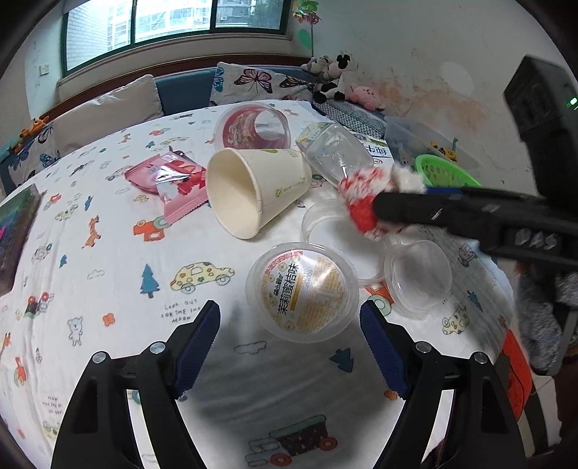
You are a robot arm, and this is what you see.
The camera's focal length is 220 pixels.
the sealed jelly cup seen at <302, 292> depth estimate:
14.0 cm
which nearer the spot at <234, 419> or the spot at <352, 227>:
The spot at <234, 419>
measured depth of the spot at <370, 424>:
10.5 cm
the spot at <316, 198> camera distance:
24.3 cm
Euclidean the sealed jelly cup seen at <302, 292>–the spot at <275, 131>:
32.6 cm
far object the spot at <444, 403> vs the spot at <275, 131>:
The spot at <275, 131>
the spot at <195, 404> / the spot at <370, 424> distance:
11.5 cm
